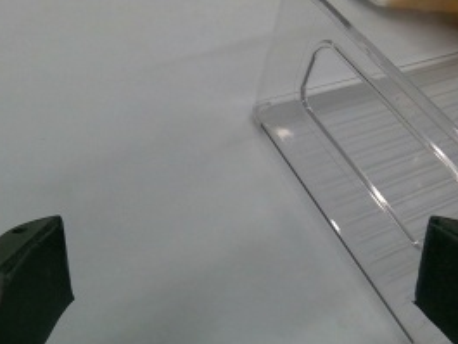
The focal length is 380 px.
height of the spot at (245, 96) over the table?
0 millimeters

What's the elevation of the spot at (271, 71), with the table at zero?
21 millimeters

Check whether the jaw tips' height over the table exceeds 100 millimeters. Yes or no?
no

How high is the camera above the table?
148 millimeters

